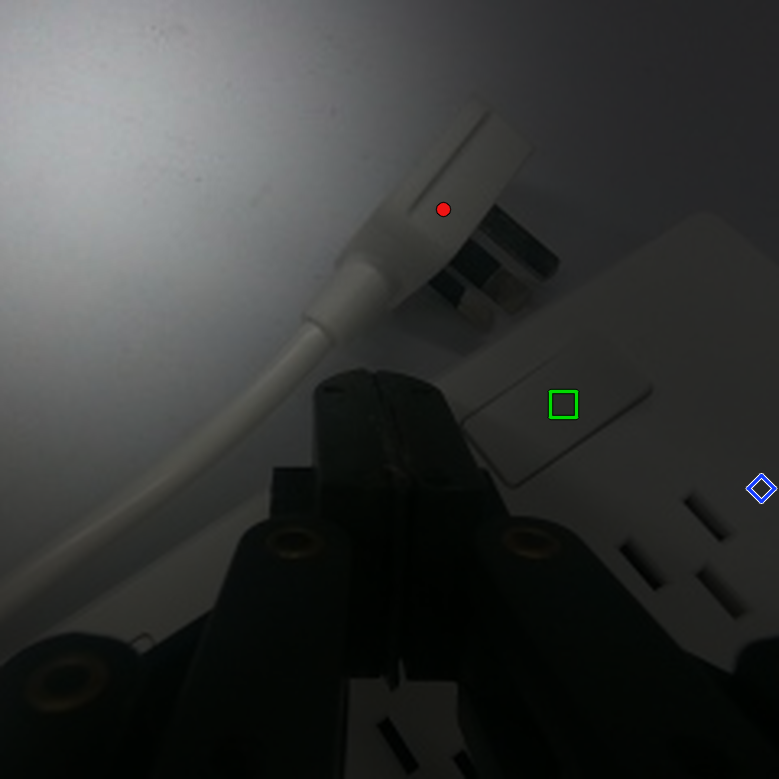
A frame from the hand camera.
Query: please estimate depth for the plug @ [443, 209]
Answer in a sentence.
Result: It's about 12.4 cm away.
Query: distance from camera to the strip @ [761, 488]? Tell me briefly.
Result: 10.6 cm from the camera.
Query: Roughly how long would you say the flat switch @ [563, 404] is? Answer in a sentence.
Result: My estimate is 2.9 cm.
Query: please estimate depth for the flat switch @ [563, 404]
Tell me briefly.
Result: Close to 11.4 cm.
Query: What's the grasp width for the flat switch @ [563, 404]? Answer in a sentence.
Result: I'd say 1.3 cm.
